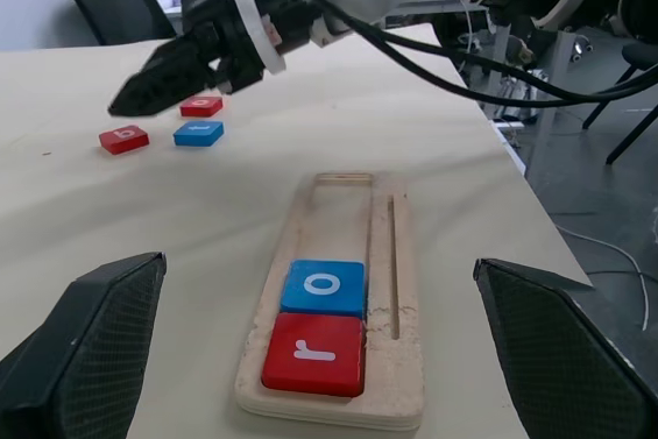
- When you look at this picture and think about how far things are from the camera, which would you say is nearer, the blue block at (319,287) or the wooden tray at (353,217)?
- the blue block
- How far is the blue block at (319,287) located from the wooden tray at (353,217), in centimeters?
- 7 cm
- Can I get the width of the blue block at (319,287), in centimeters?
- 3 cm
